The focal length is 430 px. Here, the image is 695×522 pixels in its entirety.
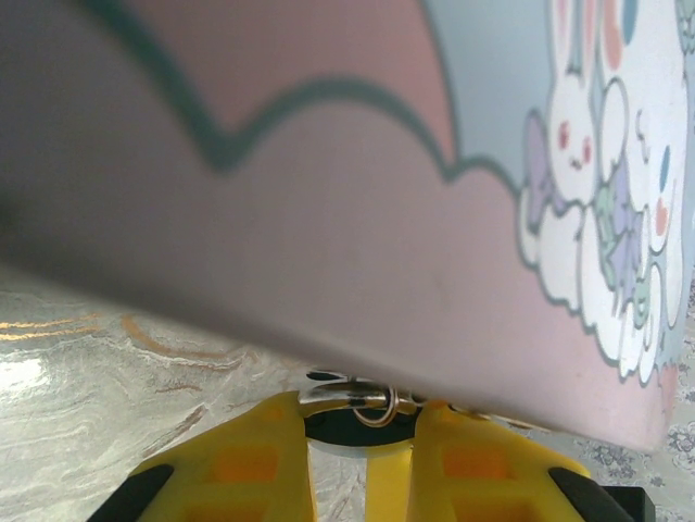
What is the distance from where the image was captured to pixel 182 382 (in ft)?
0.455

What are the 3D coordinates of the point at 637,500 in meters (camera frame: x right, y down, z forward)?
(0.102, 0.085, 0.150)

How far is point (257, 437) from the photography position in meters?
0.072

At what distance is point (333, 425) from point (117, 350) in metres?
0.069

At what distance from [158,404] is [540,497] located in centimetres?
11.7

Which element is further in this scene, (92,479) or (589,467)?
(589,467)

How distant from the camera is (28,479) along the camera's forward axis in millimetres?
107

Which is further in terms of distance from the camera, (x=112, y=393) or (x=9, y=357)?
(x=112, y=393)

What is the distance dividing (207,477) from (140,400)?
0.081 m

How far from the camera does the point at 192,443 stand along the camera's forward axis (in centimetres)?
7.0

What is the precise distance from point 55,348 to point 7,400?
14mm

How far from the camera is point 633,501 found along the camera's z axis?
0.150 meters

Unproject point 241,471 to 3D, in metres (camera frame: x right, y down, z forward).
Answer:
(-0.017, 0.031, 0.063)

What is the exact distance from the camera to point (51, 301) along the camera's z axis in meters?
0.099

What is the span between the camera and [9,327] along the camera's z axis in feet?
0.307

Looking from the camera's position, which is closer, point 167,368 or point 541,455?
point 541,455

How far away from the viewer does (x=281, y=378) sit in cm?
18.3
